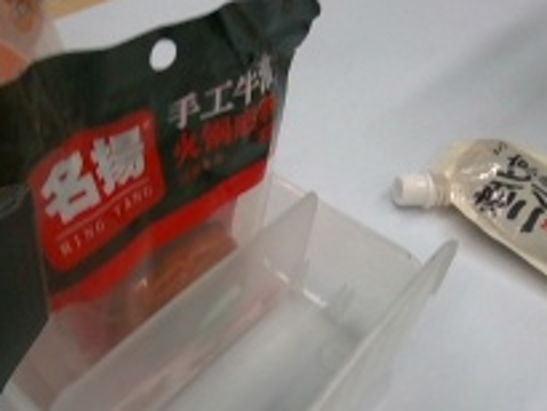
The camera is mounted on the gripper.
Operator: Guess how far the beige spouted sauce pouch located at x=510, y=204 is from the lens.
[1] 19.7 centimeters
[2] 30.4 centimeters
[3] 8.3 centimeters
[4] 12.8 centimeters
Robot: [2] 30.4 centimeters
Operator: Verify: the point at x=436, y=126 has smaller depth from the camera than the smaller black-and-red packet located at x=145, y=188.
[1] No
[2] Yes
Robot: [1] No
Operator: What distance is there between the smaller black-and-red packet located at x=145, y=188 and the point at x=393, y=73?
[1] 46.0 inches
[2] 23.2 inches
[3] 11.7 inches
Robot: [3] 11.7 inches
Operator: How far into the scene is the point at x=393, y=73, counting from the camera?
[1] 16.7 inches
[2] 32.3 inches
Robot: [1] 16.7 inches
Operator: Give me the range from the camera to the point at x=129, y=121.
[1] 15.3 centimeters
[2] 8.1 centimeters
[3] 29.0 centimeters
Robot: [1] 15.3 centimeters
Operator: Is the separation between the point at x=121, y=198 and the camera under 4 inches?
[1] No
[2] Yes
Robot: [1] No
